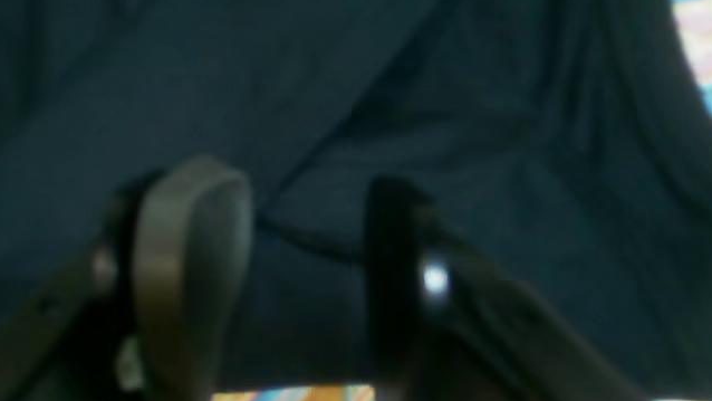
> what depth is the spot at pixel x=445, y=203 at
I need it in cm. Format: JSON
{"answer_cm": 21.8}
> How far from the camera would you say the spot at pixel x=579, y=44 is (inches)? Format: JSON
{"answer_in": 8.8}
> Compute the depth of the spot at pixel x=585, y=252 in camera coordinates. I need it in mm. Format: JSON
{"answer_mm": 209}
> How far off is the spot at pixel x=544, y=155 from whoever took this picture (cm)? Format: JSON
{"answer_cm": 21.8}
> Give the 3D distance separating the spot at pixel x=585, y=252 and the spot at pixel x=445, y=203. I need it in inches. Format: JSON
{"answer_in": 1.9}
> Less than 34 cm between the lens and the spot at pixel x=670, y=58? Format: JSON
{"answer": true}
